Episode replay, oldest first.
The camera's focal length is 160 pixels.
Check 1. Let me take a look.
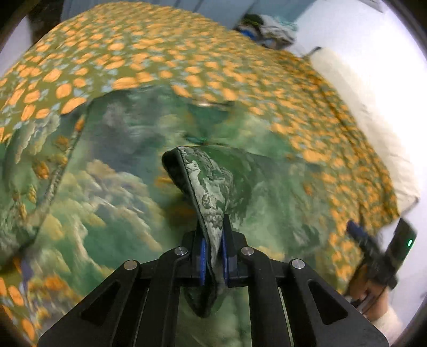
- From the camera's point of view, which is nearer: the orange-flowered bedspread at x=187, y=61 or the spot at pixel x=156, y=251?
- The spot at pixel x=156, y=251 is nearer the lens.
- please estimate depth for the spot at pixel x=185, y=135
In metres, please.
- 0.231 meters, roughly.
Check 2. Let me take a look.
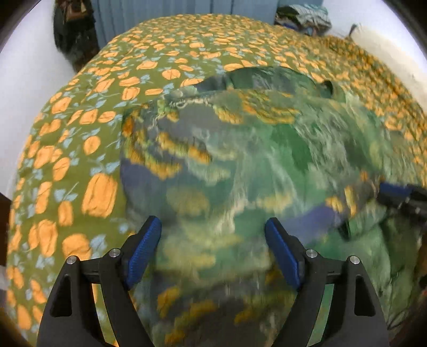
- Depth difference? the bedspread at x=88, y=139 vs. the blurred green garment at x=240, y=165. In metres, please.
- 0.041 meters farther.
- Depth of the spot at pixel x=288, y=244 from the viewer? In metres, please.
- About 0.084 meters.
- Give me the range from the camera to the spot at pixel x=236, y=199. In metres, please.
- 0.125 meters or so.
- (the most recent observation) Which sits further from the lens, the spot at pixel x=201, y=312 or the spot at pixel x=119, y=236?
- The spot at pixel x=119, y=236 is deeper.
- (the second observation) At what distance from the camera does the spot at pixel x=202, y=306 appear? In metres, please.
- Around 0.093 meters.
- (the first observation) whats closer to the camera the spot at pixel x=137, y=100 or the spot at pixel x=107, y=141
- The spot at pixel x=107, y=141, it seems.
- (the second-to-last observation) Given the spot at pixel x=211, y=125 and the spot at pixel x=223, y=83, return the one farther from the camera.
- The spot at pixel x=223, y=83 is further.
